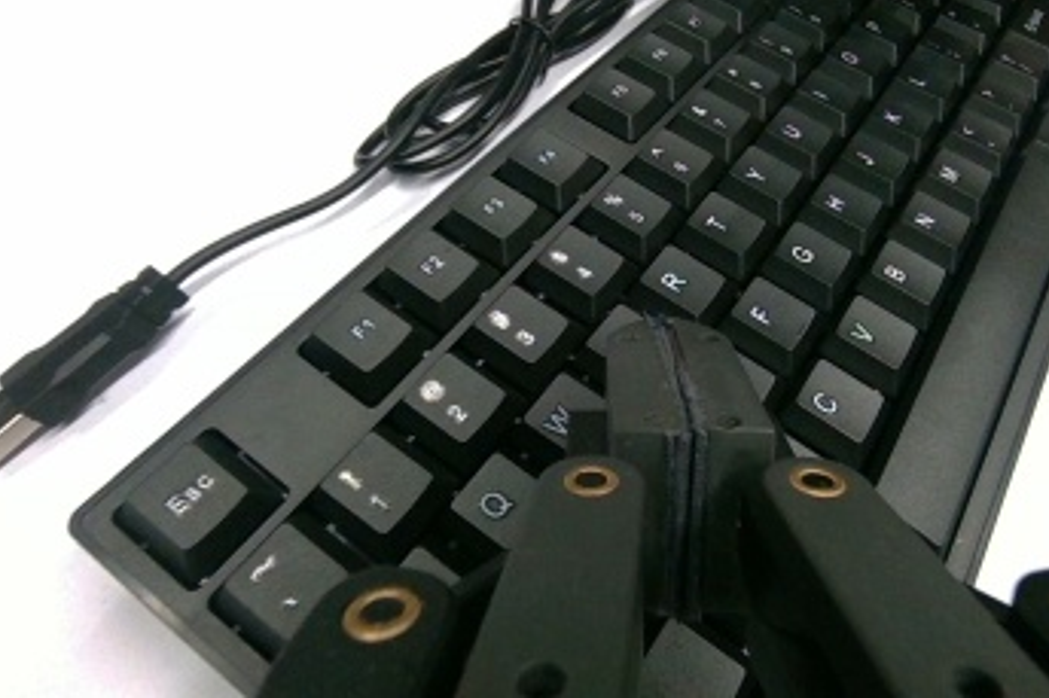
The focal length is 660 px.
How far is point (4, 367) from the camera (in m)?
0.134
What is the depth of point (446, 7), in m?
0.211
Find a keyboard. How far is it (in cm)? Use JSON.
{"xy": [812, 175], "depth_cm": 16.1}
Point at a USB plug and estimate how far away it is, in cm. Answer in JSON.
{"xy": [62, 373], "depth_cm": 12.6}
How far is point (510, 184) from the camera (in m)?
0.150
